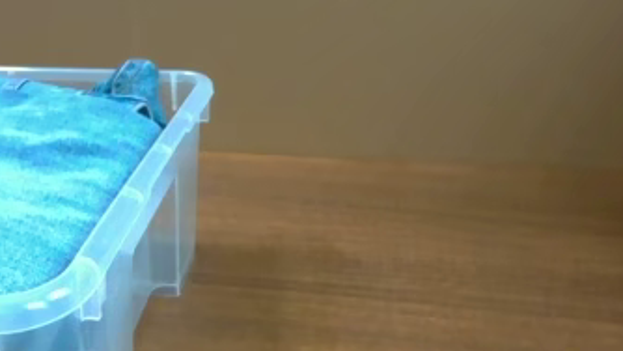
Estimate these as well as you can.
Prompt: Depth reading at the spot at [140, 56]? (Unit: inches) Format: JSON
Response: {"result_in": 23.9}

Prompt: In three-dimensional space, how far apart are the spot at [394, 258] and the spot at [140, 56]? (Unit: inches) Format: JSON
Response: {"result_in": 13.0}

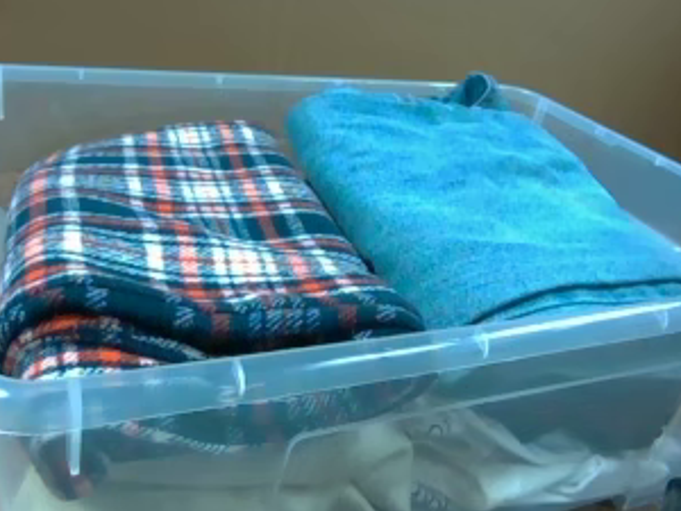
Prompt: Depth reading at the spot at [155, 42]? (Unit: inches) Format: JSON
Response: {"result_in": 22.8}

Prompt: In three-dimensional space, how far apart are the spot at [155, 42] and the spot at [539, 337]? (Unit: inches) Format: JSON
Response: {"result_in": 17.6}

